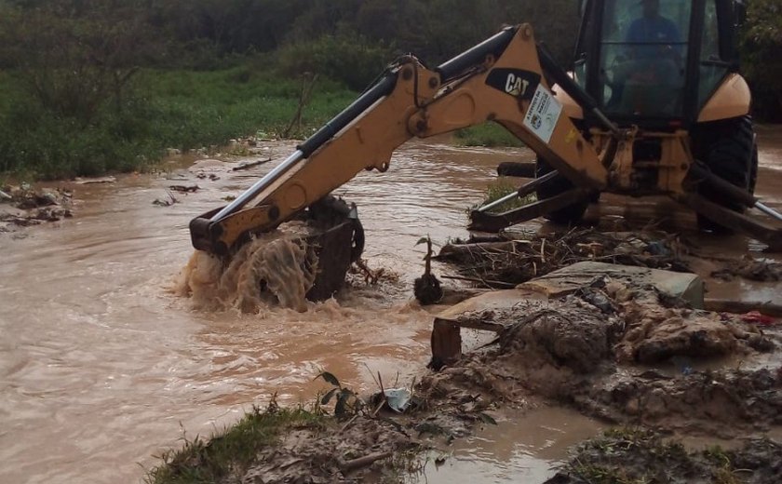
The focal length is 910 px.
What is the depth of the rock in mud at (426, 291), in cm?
659.0
